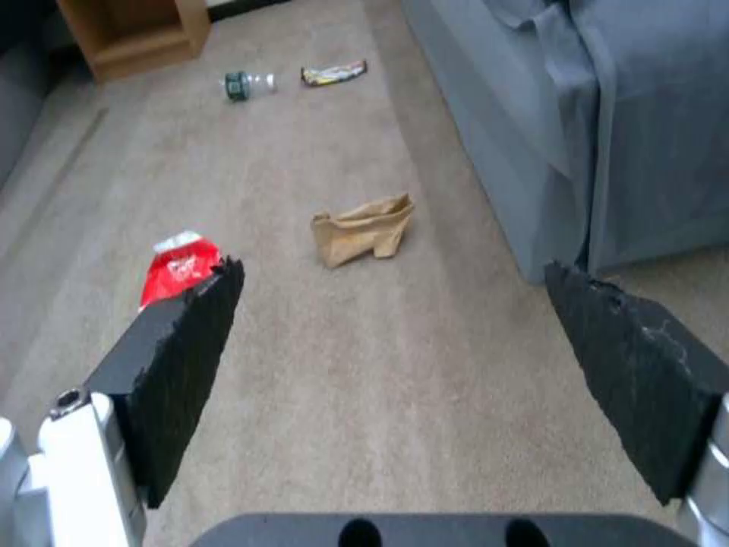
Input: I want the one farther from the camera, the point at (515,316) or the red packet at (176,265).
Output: the red packet at (176,265)
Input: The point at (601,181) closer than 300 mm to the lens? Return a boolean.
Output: false
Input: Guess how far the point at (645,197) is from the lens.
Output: 440 mm
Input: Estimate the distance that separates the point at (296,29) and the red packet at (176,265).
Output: 1023 mm
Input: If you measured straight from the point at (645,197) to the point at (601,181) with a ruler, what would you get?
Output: 87 mm
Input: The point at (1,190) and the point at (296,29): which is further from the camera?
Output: the point at (296,29)
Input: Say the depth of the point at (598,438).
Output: 452 mm
